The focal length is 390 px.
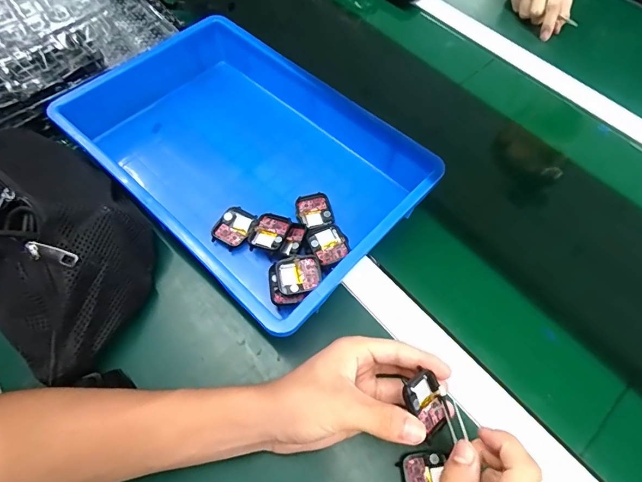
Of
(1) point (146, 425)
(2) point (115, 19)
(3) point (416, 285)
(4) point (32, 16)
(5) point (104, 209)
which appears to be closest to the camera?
(1) point (146, 425)

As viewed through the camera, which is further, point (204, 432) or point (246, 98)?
point (246, 98)

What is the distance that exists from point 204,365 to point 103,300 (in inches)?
4.11

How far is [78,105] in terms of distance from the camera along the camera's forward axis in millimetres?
433

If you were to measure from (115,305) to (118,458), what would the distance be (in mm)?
123

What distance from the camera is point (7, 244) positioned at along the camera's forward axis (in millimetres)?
303

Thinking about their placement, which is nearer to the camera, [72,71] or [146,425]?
[146,425]

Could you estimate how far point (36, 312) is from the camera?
0.32m

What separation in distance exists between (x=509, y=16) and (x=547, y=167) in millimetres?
512

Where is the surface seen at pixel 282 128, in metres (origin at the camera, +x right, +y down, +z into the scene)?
(-0.049, -0.145, 0.500)

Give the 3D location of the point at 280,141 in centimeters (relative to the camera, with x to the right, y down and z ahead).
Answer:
(-5.0, -12.4, 48.6)

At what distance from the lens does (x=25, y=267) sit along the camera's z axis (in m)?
0.31

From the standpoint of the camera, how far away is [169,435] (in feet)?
0.96

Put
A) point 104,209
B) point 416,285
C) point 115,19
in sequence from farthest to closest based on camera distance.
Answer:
point 416,285 → point 115,19 → point 104,209

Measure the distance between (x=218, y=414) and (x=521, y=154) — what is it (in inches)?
42.05

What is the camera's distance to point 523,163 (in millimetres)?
1081

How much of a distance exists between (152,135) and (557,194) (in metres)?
1.02

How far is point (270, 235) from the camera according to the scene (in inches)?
15.90

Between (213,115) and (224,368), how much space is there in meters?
0.31

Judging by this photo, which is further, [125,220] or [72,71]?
[72,71]

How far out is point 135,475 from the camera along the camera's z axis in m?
0.30

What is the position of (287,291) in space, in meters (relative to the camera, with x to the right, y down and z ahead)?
(-0.031, 0.047, 0.372)

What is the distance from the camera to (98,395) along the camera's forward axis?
0.30 meters
